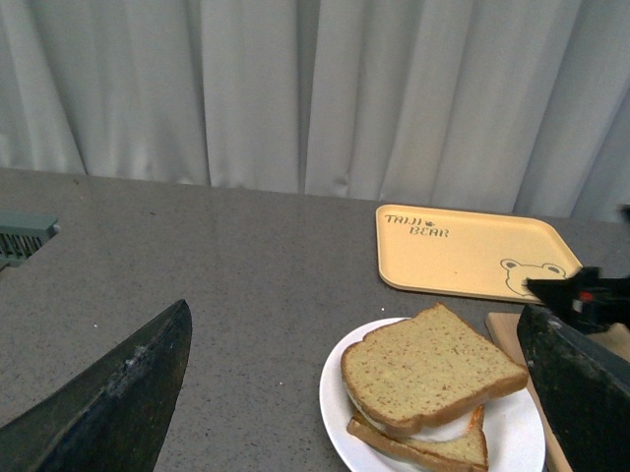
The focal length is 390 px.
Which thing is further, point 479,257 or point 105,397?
point 479,257

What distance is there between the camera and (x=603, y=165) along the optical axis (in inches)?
27.43

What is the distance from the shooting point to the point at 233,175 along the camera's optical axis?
756mm

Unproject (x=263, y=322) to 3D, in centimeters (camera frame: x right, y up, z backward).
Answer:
(-6.1, -9.6, -47.2)

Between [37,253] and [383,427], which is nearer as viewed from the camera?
[383,427]

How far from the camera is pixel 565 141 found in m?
0.670

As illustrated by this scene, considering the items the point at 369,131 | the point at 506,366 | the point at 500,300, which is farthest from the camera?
the point at 369,131

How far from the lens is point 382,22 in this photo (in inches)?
23.02

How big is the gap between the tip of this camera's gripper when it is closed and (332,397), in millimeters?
283

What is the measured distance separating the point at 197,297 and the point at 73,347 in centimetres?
14.4

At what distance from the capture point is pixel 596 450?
7.5cm

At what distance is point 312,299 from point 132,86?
0.501 meters

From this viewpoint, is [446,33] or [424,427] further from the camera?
[446,33]

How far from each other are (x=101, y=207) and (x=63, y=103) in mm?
220

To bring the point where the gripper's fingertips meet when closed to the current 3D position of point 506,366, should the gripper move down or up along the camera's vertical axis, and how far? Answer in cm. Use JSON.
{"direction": "down", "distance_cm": 8.8}

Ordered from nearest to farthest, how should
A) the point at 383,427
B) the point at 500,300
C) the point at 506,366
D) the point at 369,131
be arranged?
1. the point at 383,427
2. the point at 506,366
3. the point at 500,300
4. the point at 369,131

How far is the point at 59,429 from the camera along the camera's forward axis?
0.059 m

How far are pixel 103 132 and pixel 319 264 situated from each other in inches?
19.72

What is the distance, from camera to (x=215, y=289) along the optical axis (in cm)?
51.6

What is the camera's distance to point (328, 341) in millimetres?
451

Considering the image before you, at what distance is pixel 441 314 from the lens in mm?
400

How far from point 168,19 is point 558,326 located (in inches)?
27.49

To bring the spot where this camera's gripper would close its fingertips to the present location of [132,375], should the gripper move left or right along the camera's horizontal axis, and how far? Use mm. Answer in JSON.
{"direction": "left", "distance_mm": 44}

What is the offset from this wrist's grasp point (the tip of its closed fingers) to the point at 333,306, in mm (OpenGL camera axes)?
(14, -64, -401)

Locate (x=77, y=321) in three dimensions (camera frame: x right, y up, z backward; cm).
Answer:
(-27.9, -9.3, -45.8)

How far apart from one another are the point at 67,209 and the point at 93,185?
96 millimetres

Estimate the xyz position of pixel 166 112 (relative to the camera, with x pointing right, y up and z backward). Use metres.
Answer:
(-0.262, 0.230, -0.695)
